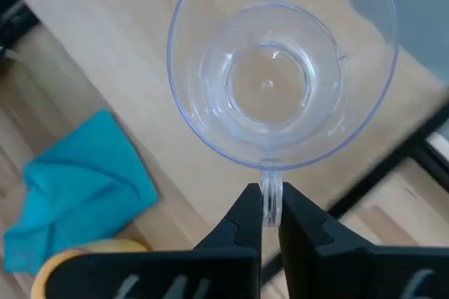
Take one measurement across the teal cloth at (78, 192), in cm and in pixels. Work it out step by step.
Real span ≈ 22.6 cm
Edges: (5, 247), (135, 152)
Span in pixels = √((135 - 5)² + (247 - 152)²) = 161 px
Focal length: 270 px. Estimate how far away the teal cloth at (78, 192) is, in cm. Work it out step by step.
Depth = focal length · real span / span in pixels = 270 · 22.6 / 161 = 37.9 cm
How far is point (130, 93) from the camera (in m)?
0.221
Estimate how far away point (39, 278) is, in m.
0.256
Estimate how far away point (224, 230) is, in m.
0.067
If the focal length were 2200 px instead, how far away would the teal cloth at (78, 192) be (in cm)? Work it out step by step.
Depth = focal length · real span / span in pixels = 2200 · 22.6 / 161 = 308.8 cm
